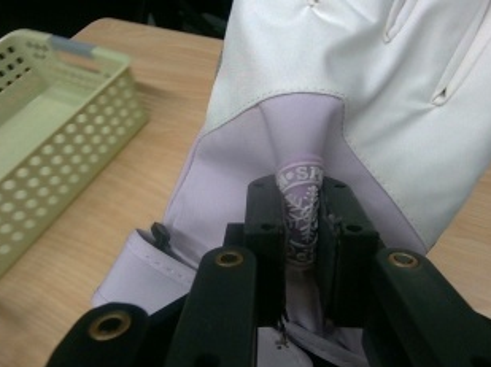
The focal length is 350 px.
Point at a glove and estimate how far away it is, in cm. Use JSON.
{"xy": [372, 91], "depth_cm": 11.2}
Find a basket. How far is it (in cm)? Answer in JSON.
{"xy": [35, 113], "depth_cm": 46.4}
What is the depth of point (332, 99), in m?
0.097
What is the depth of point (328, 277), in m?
0.081
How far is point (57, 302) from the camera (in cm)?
30.6
